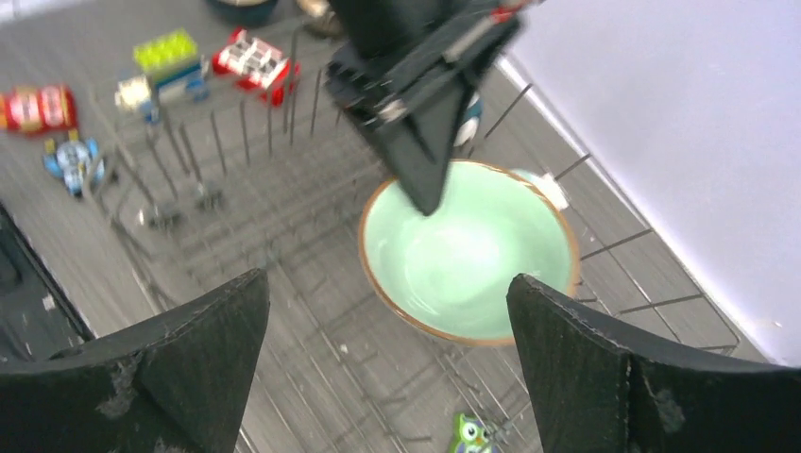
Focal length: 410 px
### How far forward is the little green toy located at (471, 433), measured from the fingertips along where the gripper points?
1) 40 millimeters 2) 71 millimeters
1

### How far forward is the pale mint green bowl located at (443, 260), measured from the fingertips along where the gripper points?
1) 120 millimeters 2) 72 millimeters
2

### For alignment with the pale mint green bowl located at (443, 260), what lateral step should the arm take?
1) 34 millimeters to the left 2) 34 millimeters to the right
2

### What side-to-side motion aligns the claw with the little green toy located at (471, 433)?
1) 91 millimeters to the left 2) 91 millimeters to the right
2

